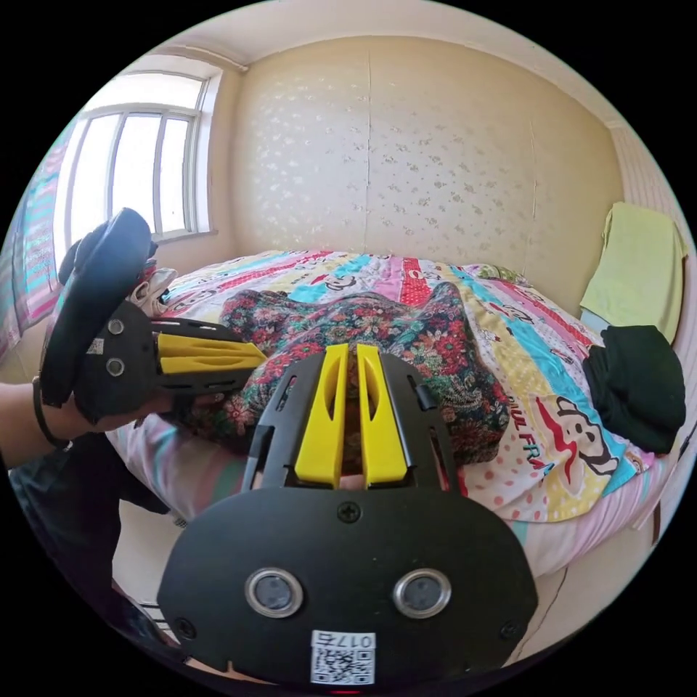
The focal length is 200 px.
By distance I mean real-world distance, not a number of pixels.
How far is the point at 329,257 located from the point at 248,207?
1187 mm

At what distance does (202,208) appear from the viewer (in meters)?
1.341

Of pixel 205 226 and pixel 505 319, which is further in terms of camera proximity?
pixel 205 226

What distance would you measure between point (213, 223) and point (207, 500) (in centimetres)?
227.0

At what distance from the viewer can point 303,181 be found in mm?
1359

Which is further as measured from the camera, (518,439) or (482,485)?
(518,439)

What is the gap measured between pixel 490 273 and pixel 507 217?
0.616 m

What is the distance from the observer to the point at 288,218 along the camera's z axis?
156.7 centimetres

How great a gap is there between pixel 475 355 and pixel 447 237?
1.652 meters

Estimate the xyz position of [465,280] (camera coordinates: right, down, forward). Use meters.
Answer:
(0.701, -0.443, 1.048)

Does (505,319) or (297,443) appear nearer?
(297,443)

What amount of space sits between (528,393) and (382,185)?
5.651 feet

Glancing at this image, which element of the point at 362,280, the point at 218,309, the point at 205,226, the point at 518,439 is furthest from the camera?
the point at 205,226

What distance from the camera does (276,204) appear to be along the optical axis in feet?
4.953

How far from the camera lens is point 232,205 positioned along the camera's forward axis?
1.574 meters

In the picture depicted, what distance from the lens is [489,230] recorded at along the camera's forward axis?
3.961 feet

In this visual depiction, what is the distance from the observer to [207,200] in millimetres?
1297

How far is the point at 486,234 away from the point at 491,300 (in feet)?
3.281

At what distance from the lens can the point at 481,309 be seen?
586 mm

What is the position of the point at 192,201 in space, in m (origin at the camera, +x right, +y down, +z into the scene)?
(-1.502, -1.487, 1.273)

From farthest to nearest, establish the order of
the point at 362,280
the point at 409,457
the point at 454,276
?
the point at 454,276 > the point at 362,280 > the point at 409,457

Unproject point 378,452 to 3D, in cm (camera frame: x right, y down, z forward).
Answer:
(1.1, 3.3, 6.4)

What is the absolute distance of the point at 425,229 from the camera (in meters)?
1.366
